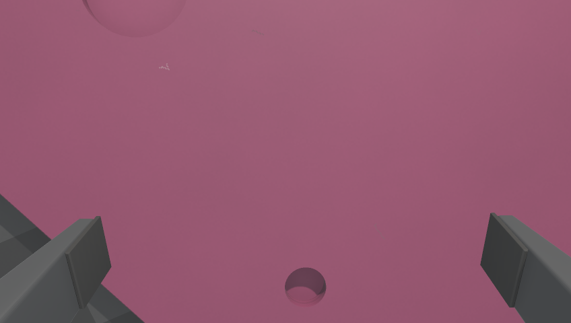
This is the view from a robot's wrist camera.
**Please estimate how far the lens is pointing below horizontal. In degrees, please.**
84°

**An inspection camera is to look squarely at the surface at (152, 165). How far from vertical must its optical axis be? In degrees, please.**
0°

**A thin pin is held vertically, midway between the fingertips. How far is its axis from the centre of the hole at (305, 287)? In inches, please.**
1 in

